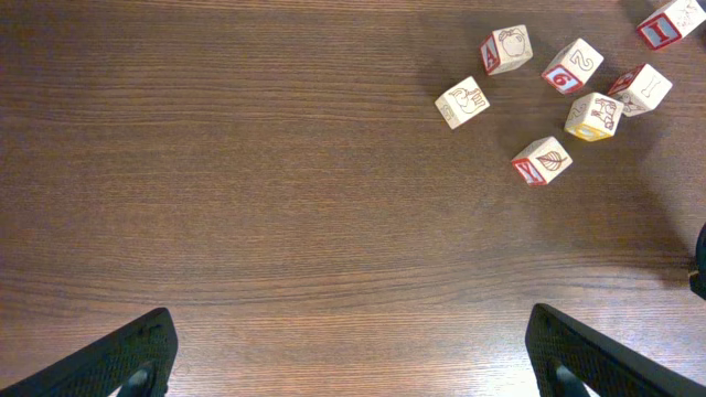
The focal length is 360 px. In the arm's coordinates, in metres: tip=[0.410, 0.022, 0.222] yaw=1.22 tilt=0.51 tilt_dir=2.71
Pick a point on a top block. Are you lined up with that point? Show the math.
Top block: at (505, 47)
Going straight down, the gripper lands at: (340, 250)
Error right in the image ≈ 0.140 m
Error up in the image ≈ 0.179 m
Image right, in the arm's axes = (cos(yaw), sin(yaw)) = (cos(1.22), sin(1.22)) = (0.344, 0.939)
Image up, in the arm's axes = (-sin(yaw), cos(yaw)) = (-0.939, 0.344)
Move = error right × image right + error up × image up = 0.140 × (0.344, 0.939) + 0.179 × (-0.939, 0.344) = (-0.120, 0.193) m
Target = tip + move = (0.410, 0.022) + (-0.120, 0.193) = (0.290, 0.215) m
Length of the move = √((-0.120)² + 0.193²) = 0.227 m
Lined up (within 0.02 m)? 0.227 ≥ 0.02, so no
